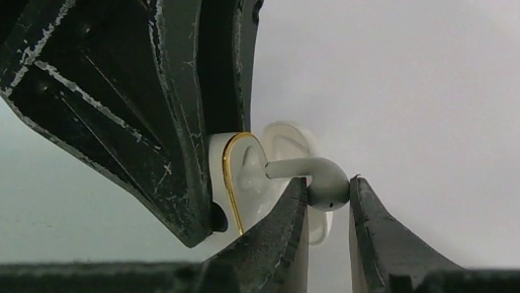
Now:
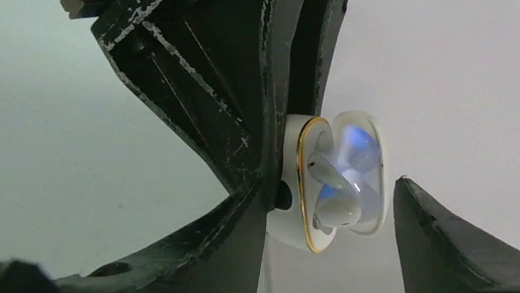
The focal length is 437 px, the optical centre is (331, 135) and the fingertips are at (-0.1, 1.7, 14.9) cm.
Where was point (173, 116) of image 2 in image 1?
[90, 153]
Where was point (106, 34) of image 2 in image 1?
[2, 80]
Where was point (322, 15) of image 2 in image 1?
[230, 29]
